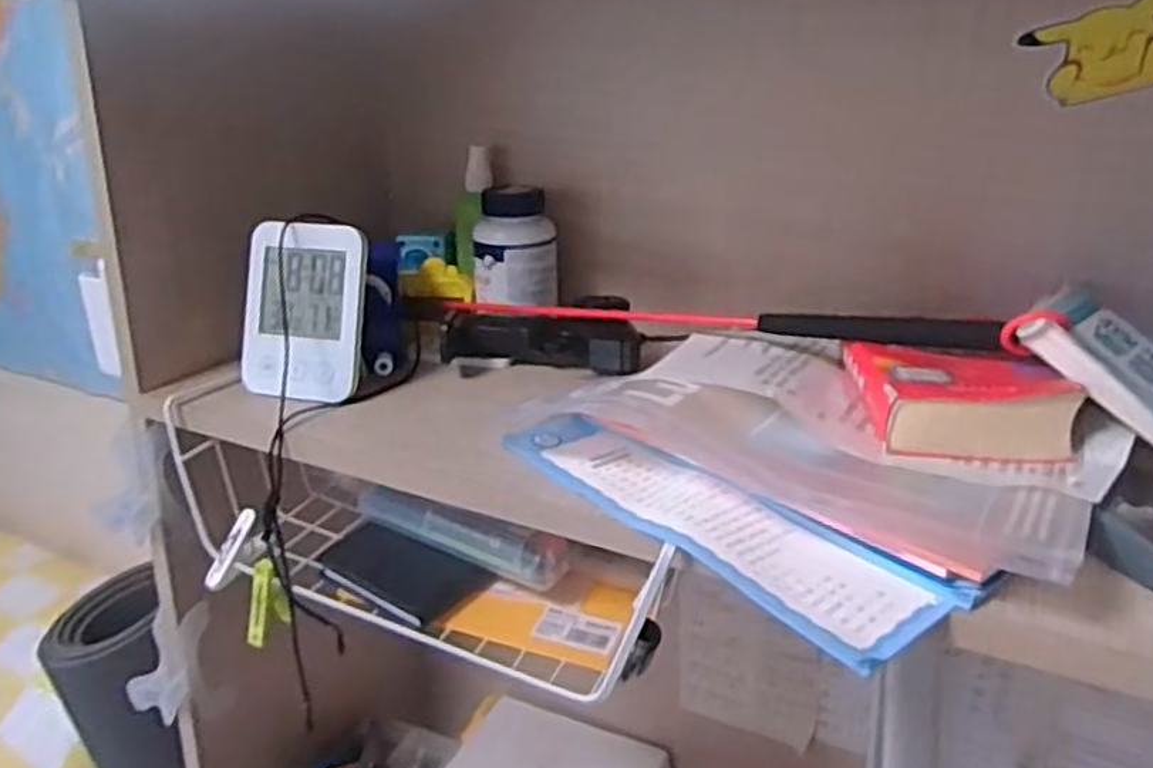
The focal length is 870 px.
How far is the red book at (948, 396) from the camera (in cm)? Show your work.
Edges: (855, 387), (1085, 401)
Physical size ≈ 13.0 cm
Size in the image = √((1085 - 855)² + (401 - 387)²) = 230 px
Depth = focal length · physical size / size in the image = 870 · 13.0 / 230 = 49.2 cm
